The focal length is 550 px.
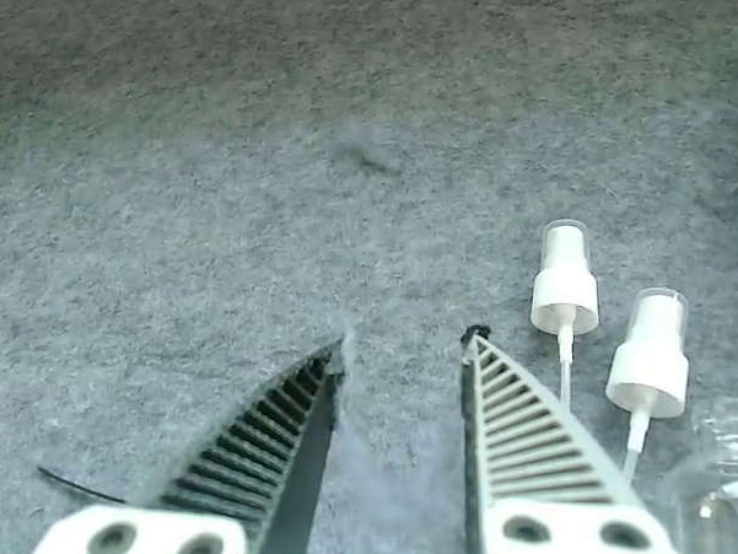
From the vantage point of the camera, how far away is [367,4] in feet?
1.113

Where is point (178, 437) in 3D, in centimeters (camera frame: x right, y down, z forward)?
(-7.3, 6.2, 21.3)

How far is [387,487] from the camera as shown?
0.190 meters

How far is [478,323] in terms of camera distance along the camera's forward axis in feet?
0.711

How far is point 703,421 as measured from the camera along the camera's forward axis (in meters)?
0.184

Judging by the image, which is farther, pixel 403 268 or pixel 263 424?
pixel 403 268

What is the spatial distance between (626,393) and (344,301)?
110 mm

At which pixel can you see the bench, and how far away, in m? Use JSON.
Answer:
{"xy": [215, 166], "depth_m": 0.288}

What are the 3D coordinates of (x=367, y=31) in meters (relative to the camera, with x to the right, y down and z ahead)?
(-0.001, -0.144, 0.326)

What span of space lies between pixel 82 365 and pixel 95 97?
0.604 ft

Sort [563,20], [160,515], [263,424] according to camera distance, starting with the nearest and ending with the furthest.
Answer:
[160,515] → [263,424] → [563,20]

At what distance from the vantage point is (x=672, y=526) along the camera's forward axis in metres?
0.170

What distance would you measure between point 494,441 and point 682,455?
0.116 metres

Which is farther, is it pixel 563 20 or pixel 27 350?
pixel 563 20

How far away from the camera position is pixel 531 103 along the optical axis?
0.896 ft

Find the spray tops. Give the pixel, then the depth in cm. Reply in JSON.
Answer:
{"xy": [566, 283], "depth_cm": 19.9}

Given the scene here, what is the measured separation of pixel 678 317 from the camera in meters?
0.190

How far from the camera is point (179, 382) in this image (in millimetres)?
225

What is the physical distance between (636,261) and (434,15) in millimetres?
190
